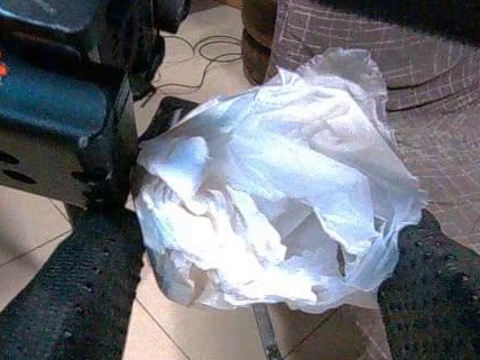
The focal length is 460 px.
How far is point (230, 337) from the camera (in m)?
0.833
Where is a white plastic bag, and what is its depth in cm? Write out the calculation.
Position in the image: (278, 195)
Endpoints: (150, 249), (399, 161)
Span in the image = sqrt((399 - 150)**2 + (249 - 161)**2) = 264 px
Real span ~ 5.2 cm
Depth = focal length * real span / span in the image = 460 * 5.2 / 264 = 9.1 cm
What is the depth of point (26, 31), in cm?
6.8
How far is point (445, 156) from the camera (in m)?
0.594
